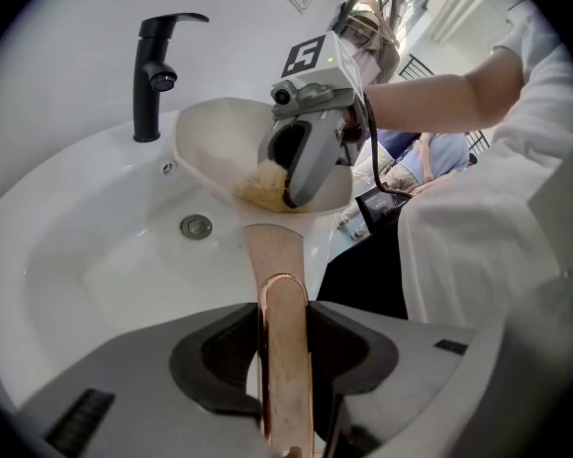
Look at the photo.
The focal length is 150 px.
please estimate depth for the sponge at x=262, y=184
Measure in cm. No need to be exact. Approx. 11 cm
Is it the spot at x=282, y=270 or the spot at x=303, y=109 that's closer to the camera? The spot at x=282, y=270
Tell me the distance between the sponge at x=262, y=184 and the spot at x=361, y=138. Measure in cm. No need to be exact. Approx. 13 cm
